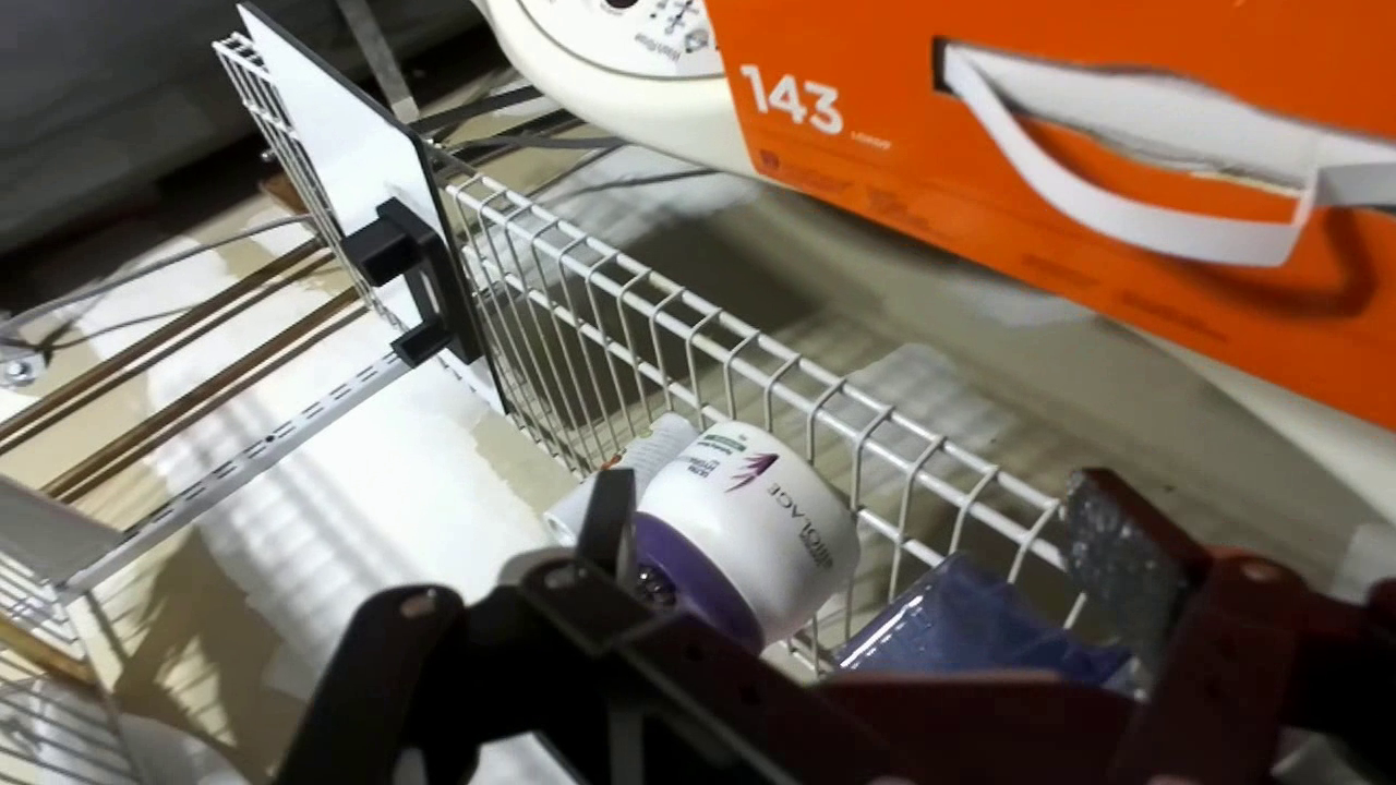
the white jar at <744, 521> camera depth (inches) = 14
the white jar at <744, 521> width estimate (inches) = 4
